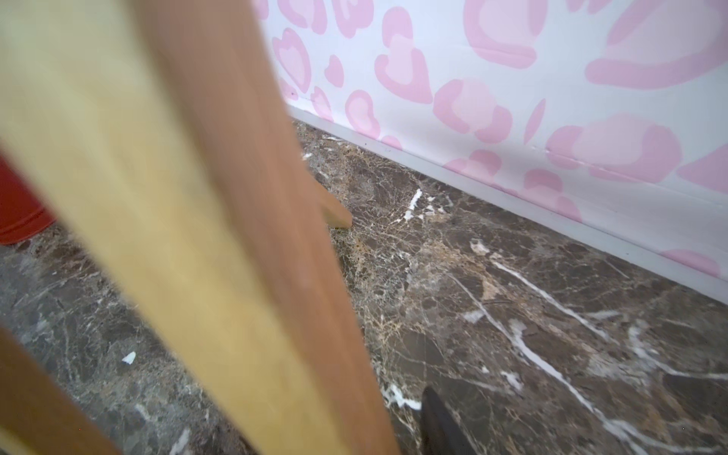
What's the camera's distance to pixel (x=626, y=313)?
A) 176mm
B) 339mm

A

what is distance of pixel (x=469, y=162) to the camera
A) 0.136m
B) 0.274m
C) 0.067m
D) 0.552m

B

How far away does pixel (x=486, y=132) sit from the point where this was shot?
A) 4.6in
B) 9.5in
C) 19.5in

B

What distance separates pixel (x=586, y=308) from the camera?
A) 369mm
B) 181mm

B

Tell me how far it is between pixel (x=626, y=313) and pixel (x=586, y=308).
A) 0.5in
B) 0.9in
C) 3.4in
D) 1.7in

B

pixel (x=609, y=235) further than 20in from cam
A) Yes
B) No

B

